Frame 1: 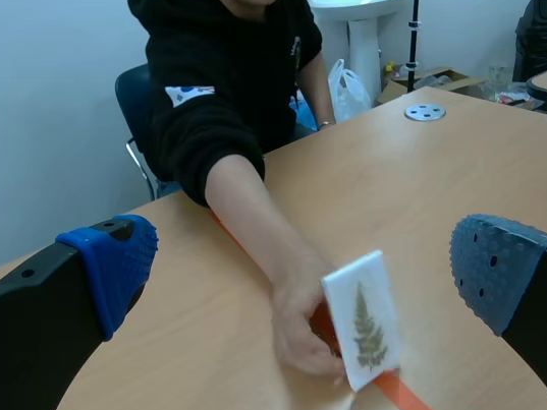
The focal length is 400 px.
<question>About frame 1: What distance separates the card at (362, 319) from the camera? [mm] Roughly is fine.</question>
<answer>310</answer>
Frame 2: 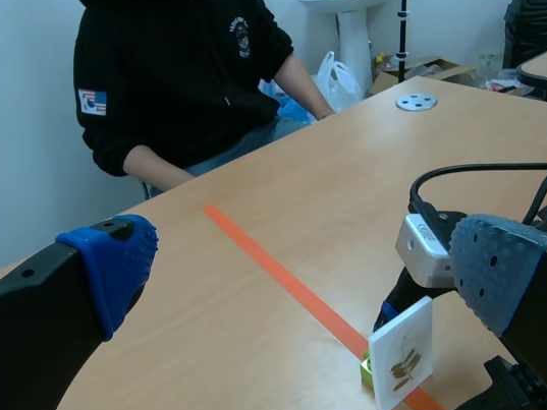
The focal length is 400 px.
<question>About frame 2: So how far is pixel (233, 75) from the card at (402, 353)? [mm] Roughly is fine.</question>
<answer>821</answer>
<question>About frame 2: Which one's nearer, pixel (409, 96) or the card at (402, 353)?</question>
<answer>card at (402, 353)</answer>
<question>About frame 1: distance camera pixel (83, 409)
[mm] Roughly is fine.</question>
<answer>360</answer>
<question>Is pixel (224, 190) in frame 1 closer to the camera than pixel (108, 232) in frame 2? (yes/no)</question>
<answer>No</answer>
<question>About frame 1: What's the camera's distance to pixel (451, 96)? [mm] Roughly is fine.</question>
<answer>830</answer>
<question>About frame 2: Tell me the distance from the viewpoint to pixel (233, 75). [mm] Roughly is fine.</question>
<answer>968</answer>
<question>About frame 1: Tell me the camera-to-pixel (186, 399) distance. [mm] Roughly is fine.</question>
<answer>355</answer>
